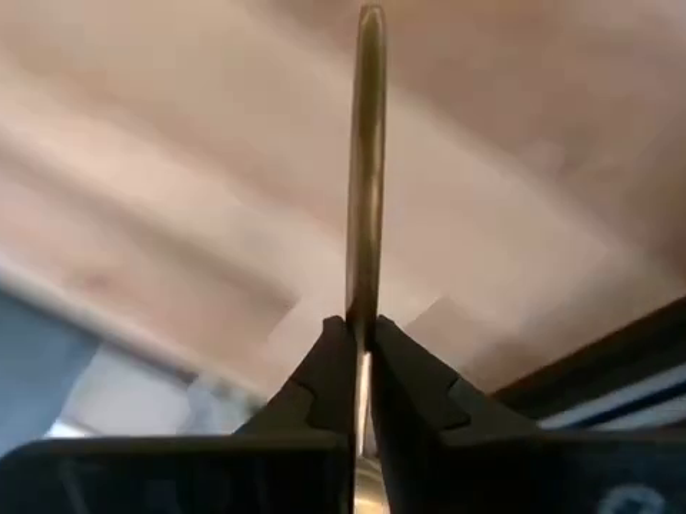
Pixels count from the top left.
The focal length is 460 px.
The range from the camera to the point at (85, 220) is sixteen centimetres.
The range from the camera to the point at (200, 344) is twenty-one centimetres.
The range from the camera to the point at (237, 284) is seventeen centimetres.
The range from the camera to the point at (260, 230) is fifteen centimetres.
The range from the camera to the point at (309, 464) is three centimetres.
